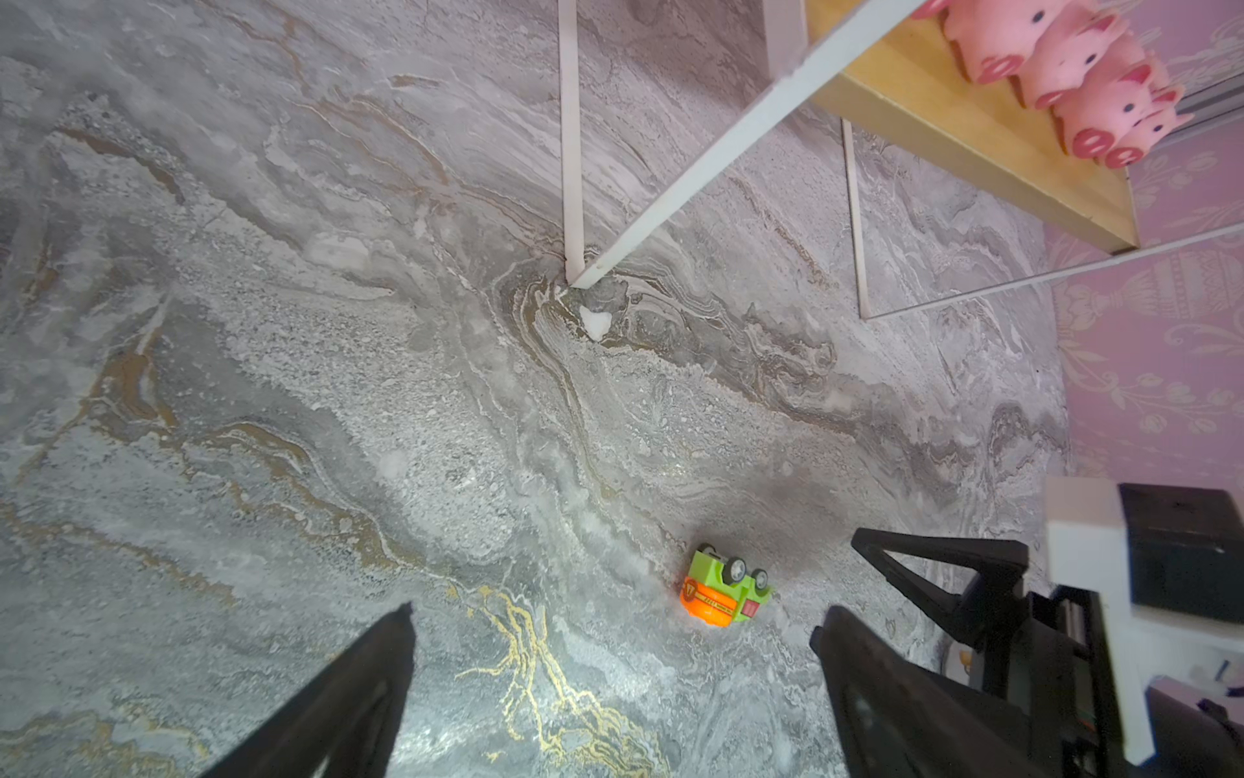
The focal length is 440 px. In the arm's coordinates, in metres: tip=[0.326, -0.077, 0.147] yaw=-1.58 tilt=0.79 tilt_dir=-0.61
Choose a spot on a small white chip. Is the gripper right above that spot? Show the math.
Small white chip: at (595, 323)
Where the gripper would land: (478, 535)
Error right in the image ≈ 0.062 m
Error up in the image ≈ 0.108 m
Image right, in the arm's axes = (cos(yaw), sin(yaw)) = (cos(-1.58), sin(-1.58)) = (-0.009, -1.000)
Image up, in the arm's axes = (-sin(yaw), cos(yaw)) = (1.000, -0.009)
Move = error right × image right + error up × image up = 0.062 × (-0.009, -1.000) + 0.108 × (1.000, -0.009) = (0.107, -0.063) m
New position = tip + move = (0.326, -0.077) + (0.107, -0.063) = (0.433, -0.140) m
Length of the move = √(0.107² + (-0.063)²) = 0.124 m
Lined up (within 0.02 m)? 0.124 ≥ 0.02, so no
